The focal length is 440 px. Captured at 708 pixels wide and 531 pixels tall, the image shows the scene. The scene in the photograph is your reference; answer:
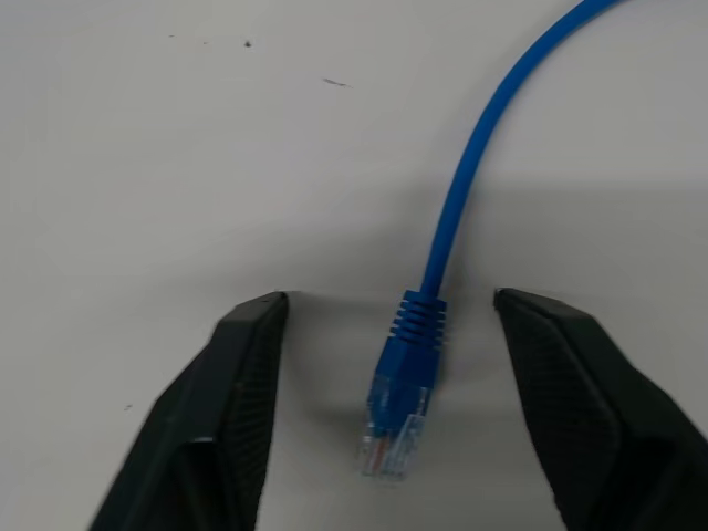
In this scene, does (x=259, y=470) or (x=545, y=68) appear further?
(x=545, y=68)

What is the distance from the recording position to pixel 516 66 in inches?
4.06

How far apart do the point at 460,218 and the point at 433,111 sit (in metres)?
0.03

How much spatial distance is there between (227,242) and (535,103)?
3.27 inches

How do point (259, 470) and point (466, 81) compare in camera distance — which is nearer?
point (259, 470)

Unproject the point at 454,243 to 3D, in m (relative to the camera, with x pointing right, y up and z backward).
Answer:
(0.026, 0.006, -0.107)

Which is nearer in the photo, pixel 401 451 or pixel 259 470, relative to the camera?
pixel 259 470

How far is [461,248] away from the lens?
0.349 ft

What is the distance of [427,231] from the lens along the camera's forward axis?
107 millimetres

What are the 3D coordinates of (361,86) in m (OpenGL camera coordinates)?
(0.003, 0.046, -0.112)

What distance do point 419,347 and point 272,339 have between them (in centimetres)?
3.3

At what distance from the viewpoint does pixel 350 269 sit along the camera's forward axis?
10.7cm

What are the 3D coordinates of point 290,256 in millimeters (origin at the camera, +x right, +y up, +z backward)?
(-14, 3, -107)

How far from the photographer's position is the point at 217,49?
0.385 feet

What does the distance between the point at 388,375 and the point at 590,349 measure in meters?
0.04

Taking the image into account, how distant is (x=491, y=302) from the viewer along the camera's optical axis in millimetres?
105

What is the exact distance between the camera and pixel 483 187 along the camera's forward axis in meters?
0.11

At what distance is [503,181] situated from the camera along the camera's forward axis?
10.5 cm

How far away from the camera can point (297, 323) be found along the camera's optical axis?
0.11m
